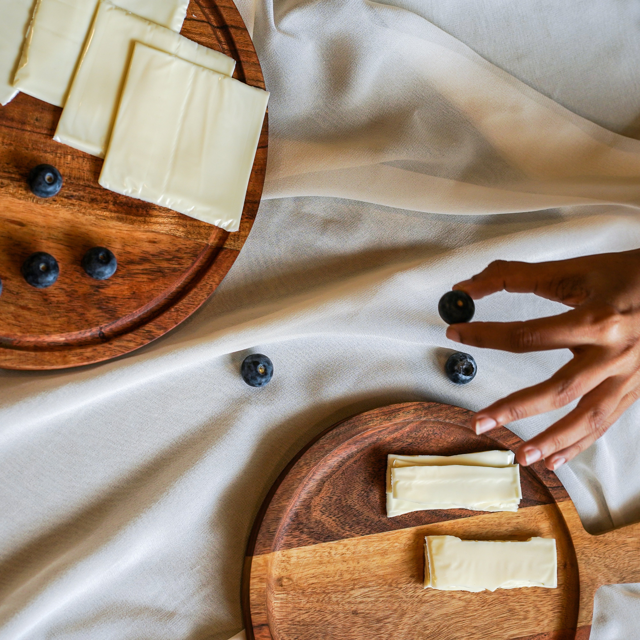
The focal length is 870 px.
Judging by eye, the cheese on wooden board at 184,138 is 471mm from the camera.
